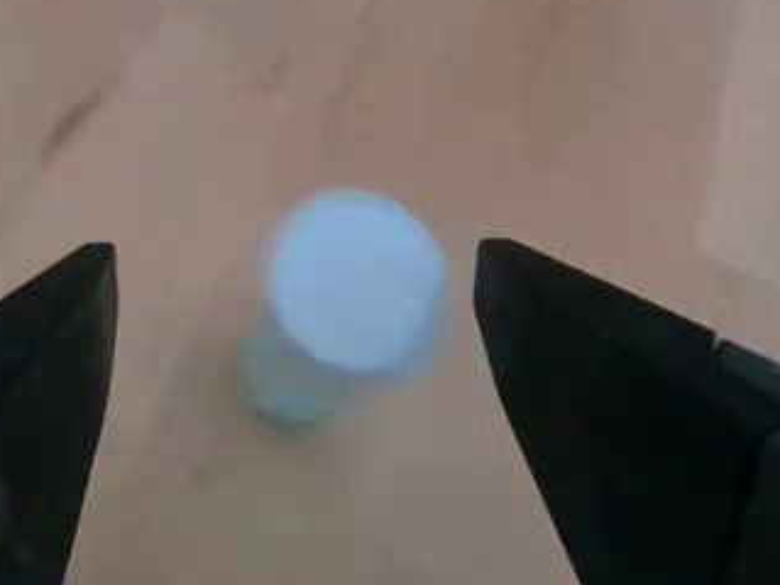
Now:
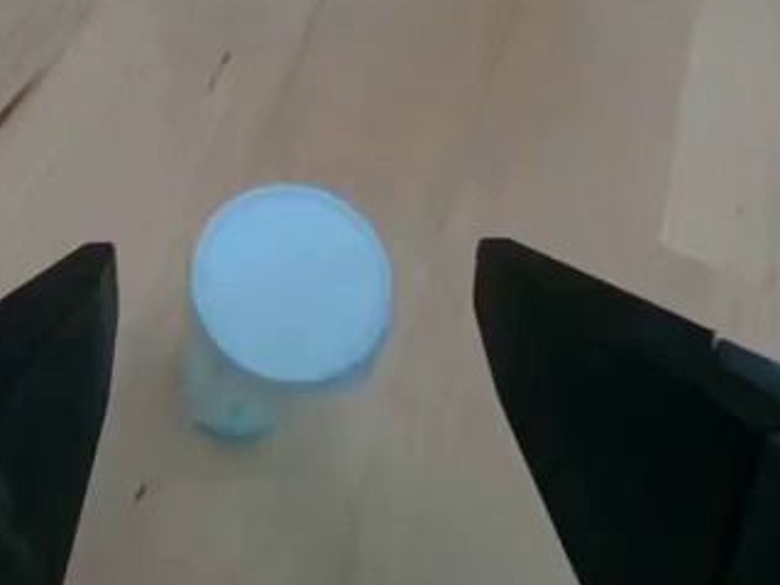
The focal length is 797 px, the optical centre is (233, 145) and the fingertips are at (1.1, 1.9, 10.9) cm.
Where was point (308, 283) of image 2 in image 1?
[370, 281]
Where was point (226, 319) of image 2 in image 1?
[294, 310]
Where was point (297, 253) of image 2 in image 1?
[360, 254]
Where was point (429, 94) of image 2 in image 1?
[475, 102]
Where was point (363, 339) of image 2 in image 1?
[415, 331]
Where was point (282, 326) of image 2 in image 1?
[343, 318]
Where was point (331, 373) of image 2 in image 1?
[391, 363]
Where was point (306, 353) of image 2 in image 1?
[364, 344]
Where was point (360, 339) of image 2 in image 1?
[412, 331]
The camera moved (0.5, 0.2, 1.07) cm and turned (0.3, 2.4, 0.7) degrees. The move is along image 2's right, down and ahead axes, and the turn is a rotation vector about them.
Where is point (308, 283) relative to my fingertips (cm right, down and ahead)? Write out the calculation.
Same point in image 1: (370, 281)
Lens distortion: small
Corrected for the turn = (370, 281) rotated by (-0.3, -2.4, -0.7) degrees = (338, 283)
Parallax in x = 338 - 308 = 30 px
Pixels from centre = 338 - 233 = 105 px
Depth = (focal length × move right - pixels from centre × move ahead) / parallax = (797 × 0.5 - 105 × 1.07) / 30 = (398.5 - 112.35) / 30 = 286.15 / 30 = 9.5 cm
Right of the camera = (x - centre x) × depth / focal length = (308 - 233) × 9.5 / 797 = 0.9 cm
Down from the camera = (y - centre y) × depth / focal length = (283 - 145) × 9.5 / 797 = 1.6 cm
From the fingertips = (right, down, depth) - fingertips = (0.9, 1.6, 9.5) - (1.1, 1.9, 10.9) = (-0.2, -0.3, -1.4) cm
Would closing now pinch that exact spot? yes
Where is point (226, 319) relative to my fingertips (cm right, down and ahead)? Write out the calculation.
Same point in image 1: (294, 310)
Lens distortion: small
Corrected for the turn = (294, 310) rotated by (-0.3, -2.4, -0.7) degrees = (263, 313)
Parallax in x = 263 - 226 = 37 px
Pixels from centre = 263 - 233 = 30 px
Depth = (focal length × move right - pixels from centre × move ahead) / parallax = (797 × 0.5 - 30 × 1.07) / 37 = (398.5 - 32.1) / 37 = 366.4 / 37 = 9.9 cm
Right of the camera = (x - centre x) × depth / focal length = (226 - 233) × 9.9 / 797 = -0.1 cm
Down from the camera = (y - centre y) × depth / focal length = (319 - 145) × 9.9 / 797 = 2.2 cm
From the fingertips = (right, down, depth) - fingertips = (-0.1, 2.2, 9.9) - (1.1, 1.9, 10.9) = (-1.2, 0.3, -1.0) cm
Would closing now pinch that exact spot? yes
